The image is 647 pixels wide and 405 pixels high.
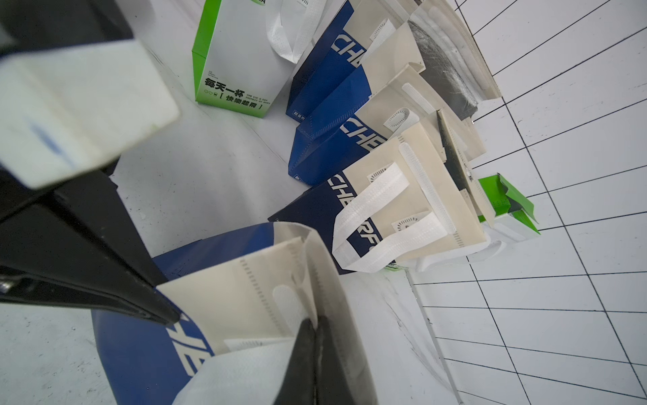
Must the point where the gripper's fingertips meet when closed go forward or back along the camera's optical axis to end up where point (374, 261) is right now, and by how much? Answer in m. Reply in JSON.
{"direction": "forward", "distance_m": 0.161}

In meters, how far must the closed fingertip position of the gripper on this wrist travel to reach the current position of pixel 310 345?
0.020

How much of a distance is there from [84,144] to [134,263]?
0.267ft

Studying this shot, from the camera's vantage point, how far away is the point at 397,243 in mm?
242

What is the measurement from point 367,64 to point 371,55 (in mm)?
13

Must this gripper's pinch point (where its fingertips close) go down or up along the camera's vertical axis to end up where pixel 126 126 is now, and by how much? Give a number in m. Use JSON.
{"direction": "up", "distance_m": 0.067}

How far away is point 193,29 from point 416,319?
2.428 feet

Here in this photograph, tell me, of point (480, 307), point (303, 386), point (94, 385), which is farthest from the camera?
point (480, 307)

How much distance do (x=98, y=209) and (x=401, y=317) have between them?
1.845 ft

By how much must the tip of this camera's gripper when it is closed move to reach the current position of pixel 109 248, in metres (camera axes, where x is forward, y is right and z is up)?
(0.011, -0.097, 0.031)

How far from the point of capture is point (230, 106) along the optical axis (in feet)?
1.304

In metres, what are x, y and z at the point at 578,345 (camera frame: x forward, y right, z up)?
(0.390, 0.458, -0.230)

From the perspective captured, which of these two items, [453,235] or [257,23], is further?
[257,23]

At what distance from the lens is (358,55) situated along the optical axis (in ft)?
1.252

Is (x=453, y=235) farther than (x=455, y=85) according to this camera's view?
No

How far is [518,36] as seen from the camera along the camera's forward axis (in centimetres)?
37.2

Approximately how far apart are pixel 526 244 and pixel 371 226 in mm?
370

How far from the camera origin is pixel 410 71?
262 mm

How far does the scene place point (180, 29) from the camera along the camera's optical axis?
1.316 feet

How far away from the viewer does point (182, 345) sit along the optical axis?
0.475 feet

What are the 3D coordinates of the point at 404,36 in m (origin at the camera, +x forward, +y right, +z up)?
(0.291, 0.116, 0.199)

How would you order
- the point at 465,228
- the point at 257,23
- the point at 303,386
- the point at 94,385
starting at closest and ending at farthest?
the point at 303,386, the point at 465,228, the point at 94,385, the point at 257,23

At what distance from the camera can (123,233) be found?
0.367 ft

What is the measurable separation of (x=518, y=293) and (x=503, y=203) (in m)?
0.260

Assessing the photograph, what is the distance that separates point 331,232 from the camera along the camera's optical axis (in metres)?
0.300

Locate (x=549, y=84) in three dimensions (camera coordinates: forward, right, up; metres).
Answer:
(0.357, 0.372, 0.174)

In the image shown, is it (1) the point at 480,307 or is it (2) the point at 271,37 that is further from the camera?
(1) the point at 480,307
